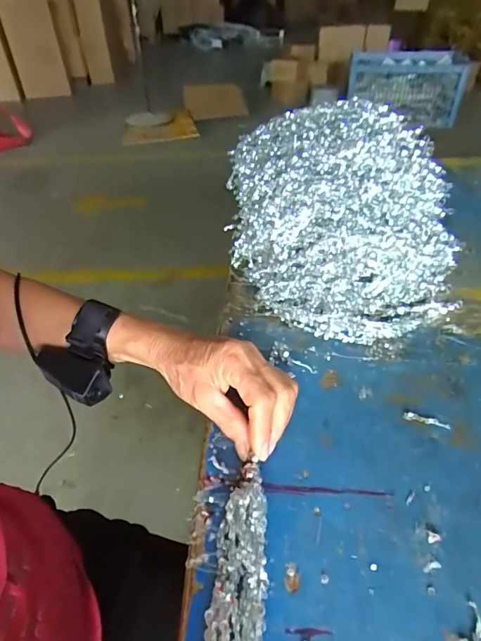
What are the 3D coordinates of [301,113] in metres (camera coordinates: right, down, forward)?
(0.067, -0.227, 0.460)

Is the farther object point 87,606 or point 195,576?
point 87,606

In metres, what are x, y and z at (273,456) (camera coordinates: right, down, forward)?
(0.025, 0.104, 0.320)

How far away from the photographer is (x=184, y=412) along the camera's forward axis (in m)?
1.249

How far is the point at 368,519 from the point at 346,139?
0.335m

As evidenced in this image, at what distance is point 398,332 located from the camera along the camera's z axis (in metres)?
0.418

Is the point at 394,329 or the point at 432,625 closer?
the point at 432,625

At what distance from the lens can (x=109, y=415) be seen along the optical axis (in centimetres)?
123.3

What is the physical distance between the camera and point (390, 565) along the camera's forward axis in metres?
0.260

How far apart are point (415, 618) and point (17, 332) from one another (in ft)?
1.292

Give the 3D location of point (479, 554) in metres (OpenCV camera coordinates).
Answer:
(0.150, 0.147, 0.264)

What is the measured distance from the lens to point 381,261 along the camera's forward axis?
41.2 centimetres

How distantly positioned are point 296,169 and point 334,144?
43 millimetres

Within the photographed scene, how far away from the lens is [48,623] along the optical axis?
30.2 cm

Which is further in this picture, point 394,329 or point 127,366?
point 127,366

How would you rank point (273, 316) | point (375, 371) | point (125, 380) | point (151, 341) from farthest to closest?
point (125, 380) → point (273, 316) → point (375, 371) → point (151, 341)

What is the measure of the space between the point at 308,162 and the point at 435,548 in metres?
0.341

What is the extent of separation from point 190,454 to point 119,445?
0.190 meters

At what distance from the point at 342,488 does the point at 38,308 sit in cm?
30.6

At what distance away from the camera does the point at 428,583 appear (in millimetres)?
253

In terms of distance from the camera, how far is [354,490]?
0.980 feet

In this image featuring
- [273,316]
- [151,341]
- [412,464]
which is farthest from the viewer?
[273,316]

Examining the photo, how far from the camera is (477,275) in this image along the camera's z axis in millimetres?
510
